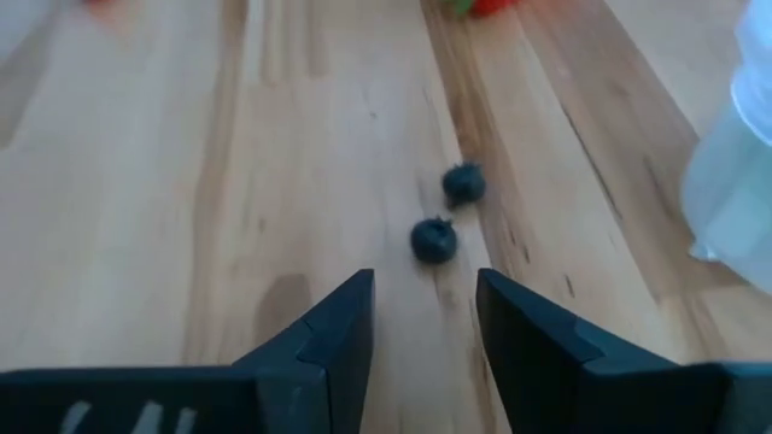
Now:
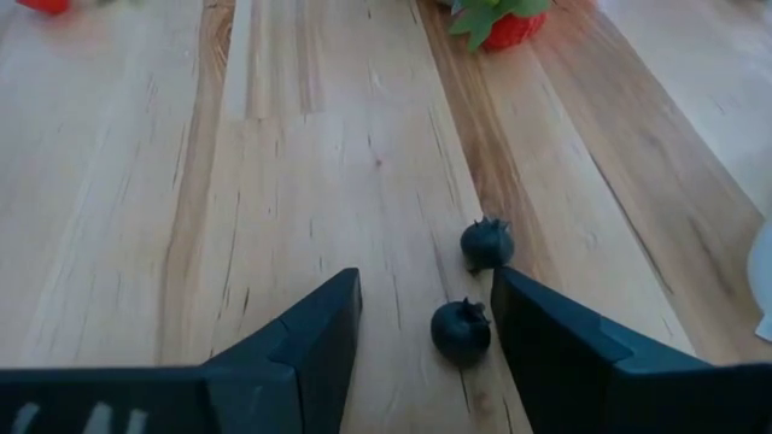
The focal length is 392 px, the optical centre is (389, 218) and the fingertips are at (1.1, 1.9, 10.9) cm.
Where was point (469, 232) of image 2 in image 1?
[449, 174]
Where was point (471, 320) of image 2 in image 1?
[443, 233]
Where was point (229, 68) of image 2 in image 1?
[247, 35]
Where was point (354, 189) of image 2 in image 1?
[352, 141]
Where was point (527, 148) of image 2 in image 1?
[503, 97]
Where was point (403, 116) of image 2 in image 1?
[396, 75]
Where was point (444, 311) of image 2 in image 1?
[422, 225]
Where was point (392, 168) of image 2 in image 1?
[385, 119]
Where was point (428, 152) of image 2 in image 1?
[417, 104]
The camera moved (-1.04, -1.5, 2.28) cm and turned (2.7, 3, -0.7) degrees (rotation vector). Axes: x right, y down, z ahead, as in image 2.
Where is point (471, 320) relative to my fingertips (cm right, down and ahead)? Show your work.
Same point in image 1: (443, 233)
Lens distortion: small
Corrected for the turn = (443, 233) rotated by (-2.7, -3, 0.7) degrees = (422, 252)
Disparity in y = 252 - 320 = -68 px
Pixels from centre = 252 - 218 = 34 px
Depth = (focal length · move down - pixels from centre · move ahead) / disparity = (392 · (-1.5) - 34 · 2.28) / (-68) = (-588 - 77.52) / (-68) = -665.52 / (-68) = 9.8 cm
Right of the camera = (x - centre x) · depth / focal length = (471 - 389) · 9.8 / 392 = 2.1 cm
Down from the camera = (y - centre y) · depth / focal length = (320 - 218) · 9.8 / 392 = 2.6 cm
Offset = (right, down, depth) - fingertips = (2.1, 2.6, 9.8) - (1.1, 1.9, 10.9) = (1.0, 0.7, -1.1) cm
Between the fingers? yes
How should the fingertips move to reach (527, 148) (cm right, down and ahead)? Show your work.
Same point in image 1: (503, 97)
Lens distortion: small
Corrected for the turn = (503, 97) rotated by (-2.7, -3, 0.7) degrees = (481, 120)
Disparity in x = 481 - 527 = -46 px
Pixels from centre = 481 - 389 = 92 px
Depth = (focal length · move right - pixels from centre · move ahead) / disparity = (392 · (-1.04) - 92 · 2.28) / (-46) = (-407.68 - 209.76) / (-46) = -617.44 / (-46) = 13.4 cm
Right of the camera = (x - centre x) · depth / focal length = (527 - 389) · 13.4 / 392 = 4.7 cm
Down from the camera = (y - centre y) · depth / focal length = (148 - 218) · 13.4 / 392 = -2.4 cm
Offset = (right, down, depth) - fingertips = (4.7, -2.4, 13.4) - (1.1, 1.9, 10.9) = (3.6, -4.3, 2.5) cm
Between the fingers? no
